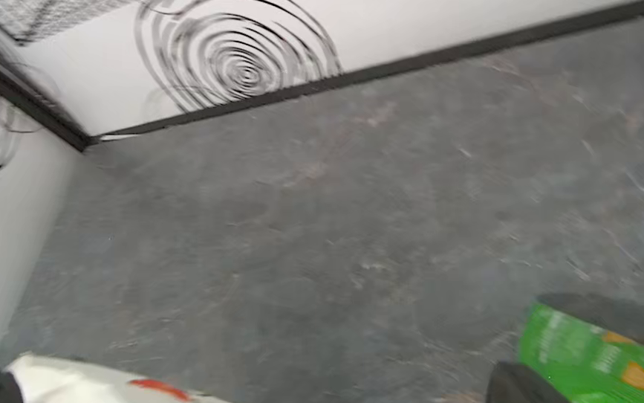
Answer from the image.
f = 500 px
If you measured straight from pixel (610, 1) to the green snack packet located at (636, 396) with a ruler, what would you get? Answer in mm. 369
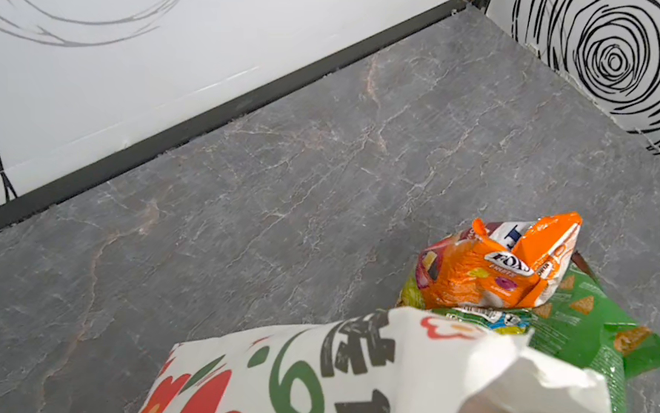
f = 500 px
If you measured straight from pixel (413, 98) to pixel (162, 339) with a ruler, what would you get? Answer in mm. 358
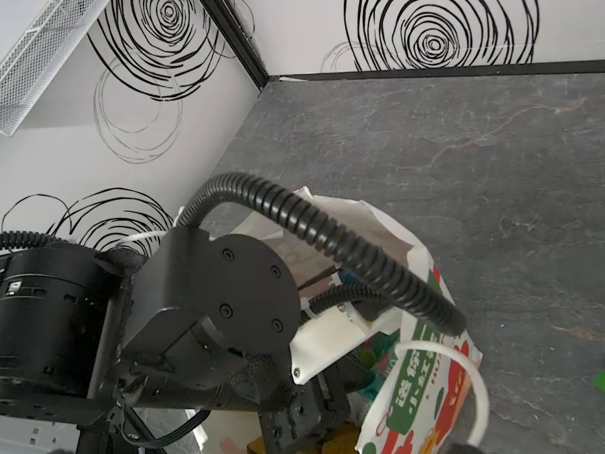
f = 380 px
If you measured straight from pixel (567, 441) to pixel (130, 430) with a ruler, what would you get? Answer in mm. 582
